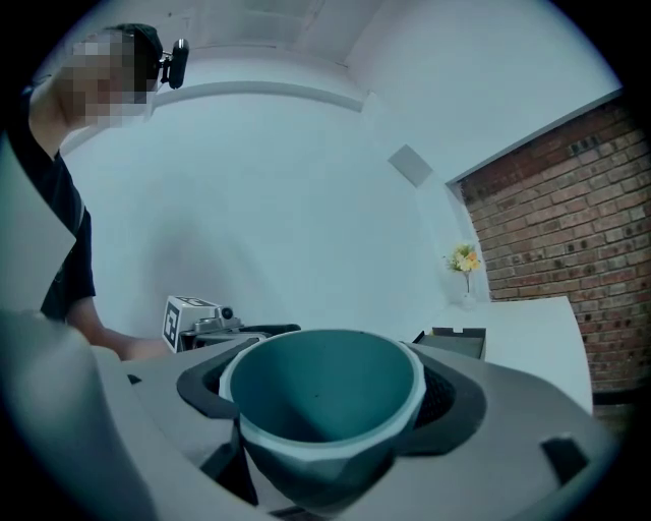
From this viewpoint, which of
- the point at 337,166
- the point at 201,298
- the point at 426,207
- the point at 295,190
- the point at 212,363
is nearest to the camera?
the point at 212,363

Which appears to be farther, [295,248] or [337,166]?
[337,166]

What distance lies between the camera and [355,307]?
1.594 feet

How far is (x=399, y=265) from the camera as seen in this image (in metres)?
0.594

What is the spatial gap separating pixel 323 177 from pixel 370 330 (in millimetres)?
581

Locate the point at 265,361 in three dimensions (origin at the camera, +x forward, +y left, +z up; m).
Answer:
(0.092, 0.042, -0.071)

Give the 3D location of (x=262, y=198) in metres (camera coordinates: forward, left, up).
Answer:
(0.443, 0.198, 0.196)

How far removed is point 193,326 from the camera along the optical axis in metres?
0.155

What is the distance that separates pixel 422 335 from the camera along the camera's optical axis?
0.420 meters

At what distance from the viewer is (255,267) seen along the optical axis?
0.401 meters

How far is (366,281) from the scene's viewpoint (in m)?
0.521

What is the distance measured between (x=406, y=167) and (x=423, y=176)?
106 millimetres

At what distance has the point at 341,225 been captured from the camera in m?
0.527

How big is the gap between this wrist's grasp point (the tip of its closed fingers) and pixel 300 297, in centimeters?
33.4

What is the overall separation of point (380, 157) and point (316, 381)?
94.1cm

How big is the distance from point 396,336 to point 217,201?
2.523 ft

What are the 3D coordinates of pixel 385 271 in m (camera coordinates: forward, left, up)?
(0.559, -0.224, -0.038)

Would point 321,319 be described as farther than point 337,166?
No

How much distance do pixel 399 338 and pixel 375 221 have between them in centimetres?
47.4

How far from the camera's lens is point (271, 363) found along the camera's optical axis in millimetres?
94

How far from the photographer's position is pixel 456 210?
2.047 feet

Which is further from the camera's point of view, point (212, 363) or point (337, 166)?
point (337, 166)

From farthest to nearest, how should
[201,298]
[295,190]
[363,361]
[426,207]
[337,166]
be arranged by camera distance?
[426,207] > [337,166] > [295,190] > [201,298] > [363,361]

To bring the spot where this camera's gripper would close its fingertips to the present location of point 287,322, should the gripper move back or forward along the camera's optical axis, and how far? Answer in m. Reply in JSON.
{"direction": "forward", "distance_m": 0.296}

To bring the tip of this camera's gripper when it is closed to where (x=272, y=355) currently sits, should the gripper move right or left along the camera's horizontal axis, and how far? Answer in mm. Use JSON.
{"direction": "left", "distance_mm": 31}

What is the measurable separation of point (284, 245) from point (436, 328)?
0.583m

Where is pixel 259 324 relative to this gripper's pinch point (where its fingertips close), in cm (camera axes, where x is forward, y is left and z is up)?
(26.9, 16.9, -11.6)
